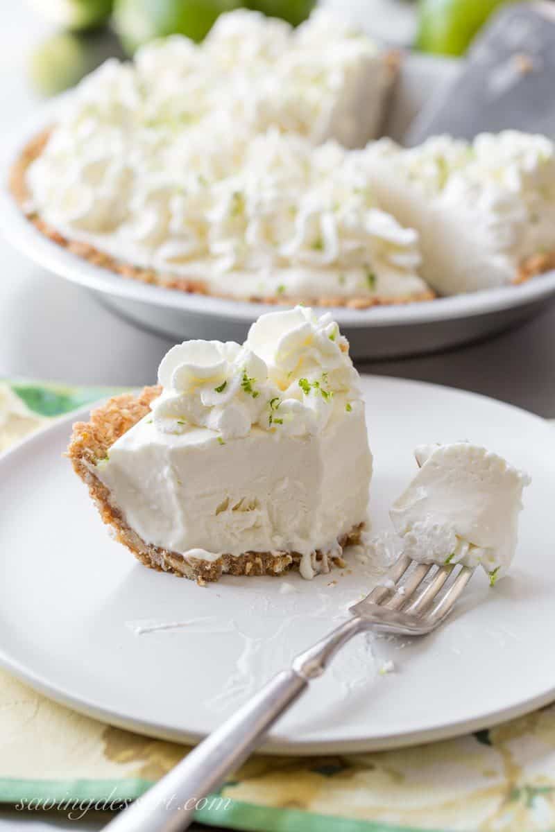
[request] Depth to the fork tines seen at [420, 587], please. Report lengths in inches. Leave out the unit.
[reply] 17.1
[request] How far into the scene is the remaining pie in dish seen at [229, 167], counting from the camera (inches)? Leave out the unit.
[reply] 25.3
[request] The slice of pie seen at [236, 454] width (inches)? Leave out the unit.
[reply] 3.0
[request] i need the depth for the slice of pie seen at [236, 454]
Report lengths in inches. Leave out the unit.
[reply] 17.2
